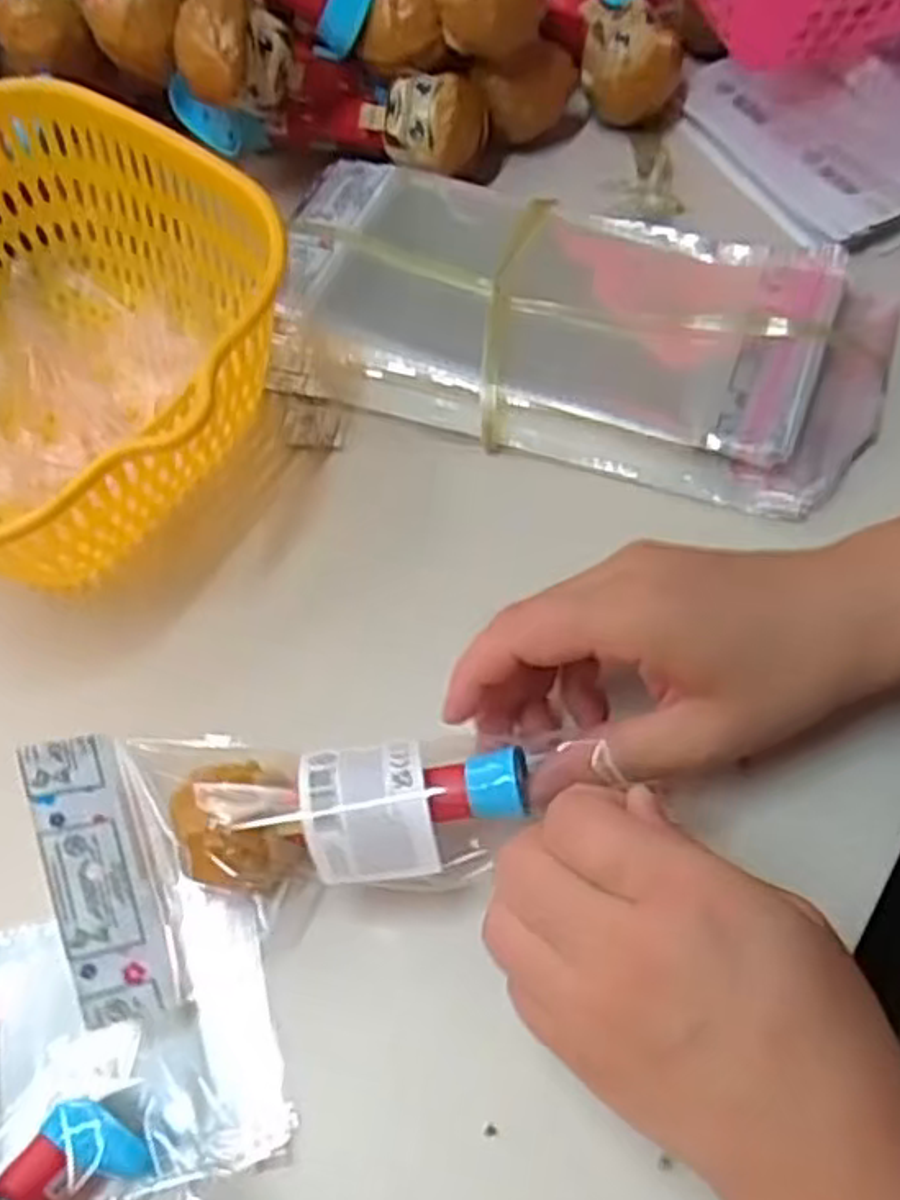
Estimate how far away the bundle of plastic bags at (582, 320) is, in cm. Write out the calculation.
Opposite edges: (281, 288), (883, 411)
Actual size: about 25.8 cm
Apparent size = sqrt((883 - 281)^2 + (411 - 288)^2) = 614 px
Focal length: about 980 px
Depth = focal length * actual size / apparent size = 980 * 25.8 / 614 = 41.2 cm
